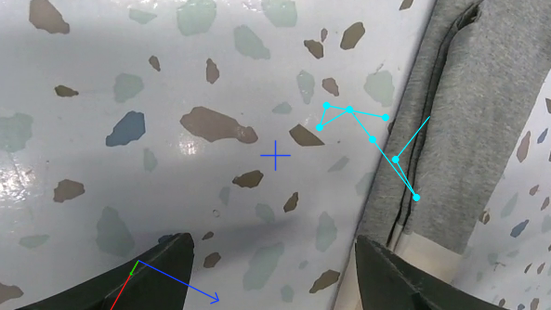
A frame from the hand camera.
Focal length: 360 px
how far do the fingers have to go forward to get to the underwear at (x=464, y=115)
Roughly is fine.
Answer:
68 millimetres
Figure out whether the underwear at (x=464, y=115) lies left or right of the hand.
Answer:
Right
